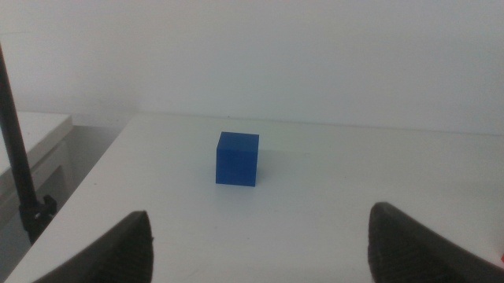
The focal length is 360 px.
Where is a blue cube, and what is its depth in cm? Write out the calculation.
Position in the image: (237, 158)
Edge pixels: (234, 185), (238, 132)
Size in pixels = √((238 - 234)² + (185 - 132)²) = 53 px
Real size ≈ 6.9 cm
Distance = focal length · real size / size in pixels = 360 · 6.9 / 53 = 46.9 cm
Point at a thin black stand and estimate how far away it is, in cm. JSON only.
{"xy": [20, 173], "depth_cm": 43.7}
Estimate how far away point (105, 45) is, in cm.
59.4
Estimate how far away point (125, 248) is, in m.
0.097
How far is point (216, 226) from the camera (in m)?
0.388
